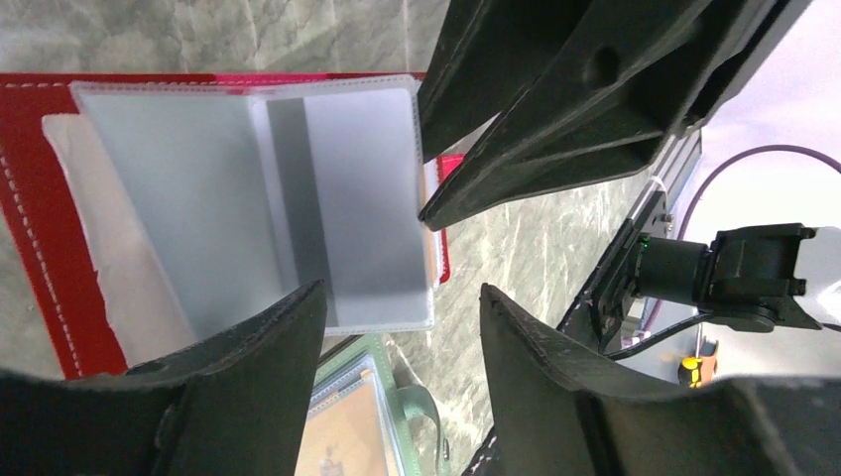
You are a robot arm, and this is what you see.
1. With 23 mm more along my pointing direction, would I still be short of the card holder near (279, 180)?
Yep.
2. Does the red cover near (36, 200) appear on the left or right relative to the tool tip?
left
3. Which direction, left or right, aligns the end effector with the card holder near (279, 180)?
left
